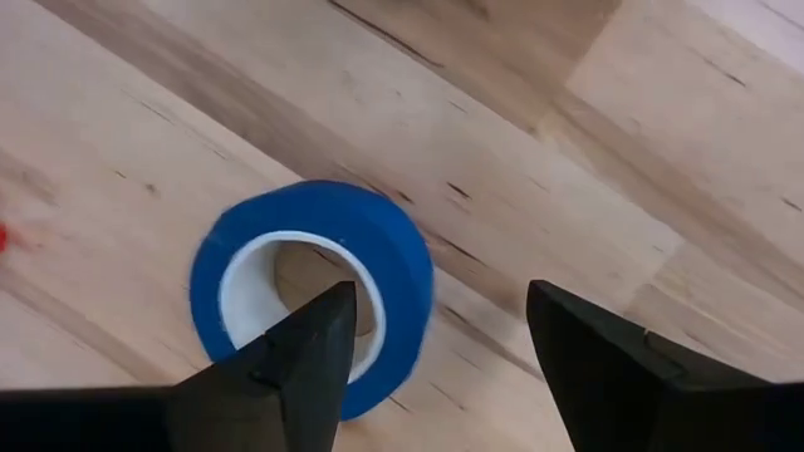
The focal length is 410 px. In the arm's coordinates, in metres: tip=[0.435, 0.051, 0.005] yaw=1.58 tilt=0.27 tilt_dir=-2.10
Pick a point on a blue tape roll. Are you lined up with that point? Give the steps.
Blue tape roll: at (324, 209)
Spot straight below the gripper: (453, 285)
Error right in the image ≈ -0.028 m
Error up in the image ≈ 0.025 m
Image right, in the arm's axes = (cos(yaw), sin(yaw)) = (cos(1.58), sin(1.58)) = (-0.009, 1.000)
Image up, in the arm's axes = (-sin(yaw), cos(yaw)) = (-1.000, -0.009)
Move = error right × image right + error up × image up = -0.028 × (-0.009, 1.000) + 0.025 × (-1.000, -0.009) = (-0.025, -0.028) m
Goal = tip + move = (0.435, 0.051) + (-0.025, -0.028) = (0.410, 0.023) m
Length of the move = √((-0.025)² + (-0.028)²) = 0.038 m
Lined up (within 0.02 m)? 0.038 ≥ 0.02, so no
